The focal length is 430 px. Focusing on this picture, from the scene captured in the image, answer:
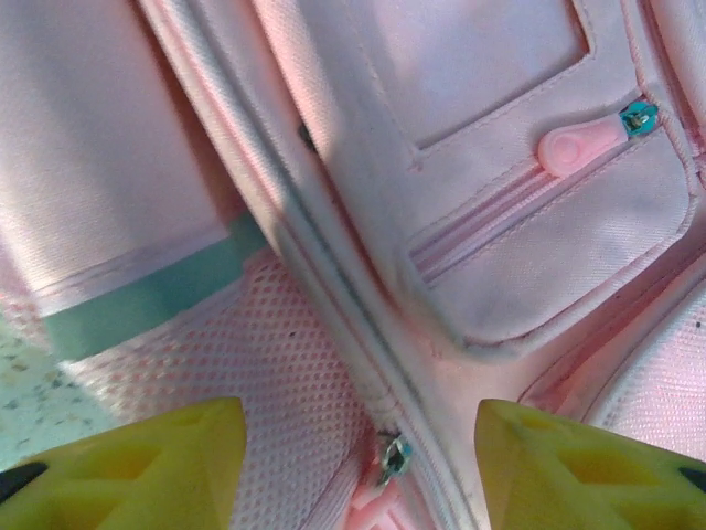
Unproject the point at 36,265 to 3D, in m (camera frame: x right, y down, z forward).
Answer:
(-0.062, 0.000, 0.083)

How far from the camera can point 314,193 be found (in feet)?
0.334

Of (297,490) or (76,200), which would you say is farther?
(297,490)

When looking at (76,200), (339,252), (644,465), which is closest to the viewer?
(644,465)

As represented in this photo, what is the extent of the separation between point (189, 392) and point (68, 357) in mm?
25

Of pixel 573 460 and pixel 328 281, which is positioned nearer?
pixel 573 460

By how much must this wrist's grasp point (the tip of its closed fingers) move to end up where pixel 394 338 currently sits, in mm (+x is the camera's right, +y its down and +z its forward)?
(10, -15, 20)

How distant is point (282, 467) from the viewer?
10.6 centimetres

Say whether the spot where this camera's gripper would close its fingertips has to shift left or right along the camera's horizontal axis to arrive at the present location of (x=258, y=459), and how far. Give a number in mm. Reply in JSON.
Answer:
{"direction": "left", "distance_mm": 24}

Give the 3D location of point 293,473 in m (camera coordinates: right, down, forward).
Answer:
(-0.015, 0.053, 0.108)

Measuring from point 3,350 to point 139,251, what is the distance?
0.070m

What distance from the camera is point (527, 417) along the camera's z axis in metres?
0.079

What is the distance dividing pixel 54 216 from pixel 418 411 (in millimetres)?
98

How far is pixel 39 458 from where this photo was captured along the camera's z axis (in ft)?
0.214

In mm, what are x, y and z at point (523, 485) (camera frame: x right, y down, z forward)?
(27, 35, 68)

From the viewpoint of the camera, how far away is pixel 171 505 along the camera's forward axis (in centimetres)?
6.0

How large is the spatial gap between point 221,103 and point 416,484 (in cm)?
11.3

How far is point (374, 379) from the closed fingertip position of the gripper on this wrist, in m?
0.022

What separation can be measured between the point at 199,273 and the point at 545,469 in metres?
0.077

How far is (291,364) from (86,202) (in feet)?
0.195

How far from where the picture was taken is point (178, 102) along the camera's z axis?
0.316ft

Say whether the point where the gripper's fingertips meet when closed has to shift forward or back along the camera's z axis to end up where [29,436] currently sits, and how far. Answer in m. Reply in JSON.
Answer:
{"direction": "forward", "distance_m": 0.034}

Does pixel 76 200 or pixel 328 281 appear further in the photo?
pixel 328 281

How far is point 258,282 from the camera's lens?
108 millimetres

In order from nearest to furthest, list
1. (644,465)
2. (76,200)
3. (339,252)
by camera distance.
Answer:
(644,465), (76,200), (339,252)

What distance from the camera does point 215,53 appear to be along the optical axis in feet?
0.289

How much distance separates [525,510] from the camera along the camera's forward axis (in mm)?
67
